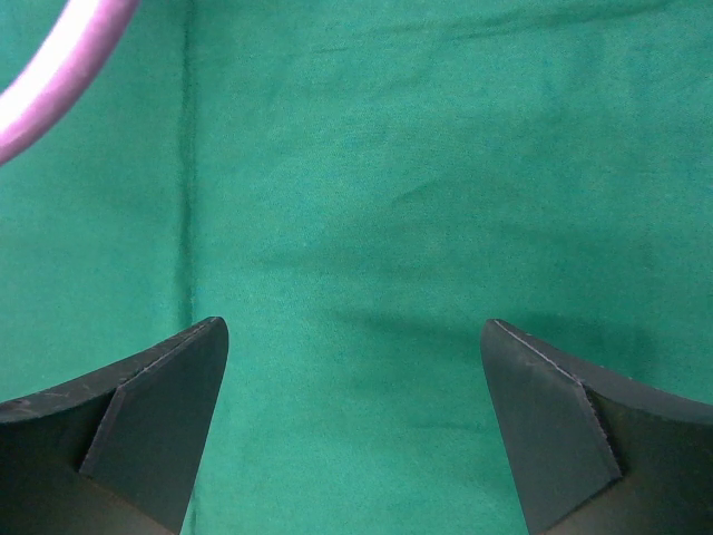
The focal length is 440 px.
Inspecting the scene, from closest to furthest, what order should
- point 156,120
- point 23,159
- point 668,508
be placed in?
point 668,508 → point 156,120 → point 23,159

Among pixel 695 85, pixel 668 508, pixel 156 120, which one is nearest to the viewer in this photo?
pixel 668 508

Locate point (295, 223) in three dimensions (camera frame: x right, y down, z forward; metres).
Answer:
(-0.030, -0.022, 0.224)

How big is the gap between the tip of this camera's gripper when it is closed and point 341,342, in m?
0.077

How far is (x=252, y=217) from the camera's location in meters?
0.230

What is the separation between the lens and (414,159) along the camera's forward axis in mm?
205

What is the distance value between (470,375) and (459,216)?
0.245ft

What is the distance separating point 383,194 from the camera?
21.1cm

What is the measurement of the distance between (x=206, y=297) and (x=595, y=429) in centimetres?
20.8

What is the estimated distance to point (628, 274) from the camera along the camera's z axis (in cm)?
18.5

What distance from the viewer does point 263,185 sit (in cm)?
22.7

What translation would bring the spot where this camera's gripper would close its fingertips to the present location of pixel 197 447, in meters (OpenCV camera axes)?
(-0.041, 0.033, -0.026)

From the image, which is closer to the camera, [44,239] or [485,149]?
[485,149]

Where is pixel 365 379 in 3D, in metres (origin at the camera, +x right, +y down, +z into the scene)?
(0.006, 0.057, 0.221)

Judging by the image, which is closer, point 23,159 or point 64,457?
point 64,457

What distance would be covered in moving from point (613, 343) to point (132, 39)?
288 mm

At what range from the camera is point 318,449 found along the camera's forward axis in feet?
0.764

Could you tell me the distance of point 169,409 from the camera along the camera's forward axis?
10.5 centimetres

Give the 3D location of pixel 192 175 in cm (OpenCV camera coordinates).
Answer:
(-8.8, -4.9, 23.7)

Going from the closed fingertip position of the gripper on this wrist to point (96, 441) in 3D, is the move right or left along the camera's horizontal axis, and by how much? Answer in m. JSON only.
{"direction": "left", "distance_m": 0.043}

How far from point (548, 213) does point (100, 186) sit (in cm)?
24.2

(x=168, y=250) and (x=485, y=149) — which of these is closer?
(x=485, y=149)

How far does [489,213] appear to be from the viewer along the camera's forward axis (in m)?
0.198

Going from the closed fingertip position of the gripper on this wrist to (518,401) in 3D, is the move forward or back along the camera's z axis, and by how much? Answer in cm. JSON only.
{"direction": "back", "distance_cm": 3.6}

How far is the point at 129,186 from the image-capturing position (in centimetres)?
24.8

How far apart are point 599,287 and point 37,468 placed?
0.651ft

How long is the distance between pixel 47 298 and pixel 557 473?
11.73 inches
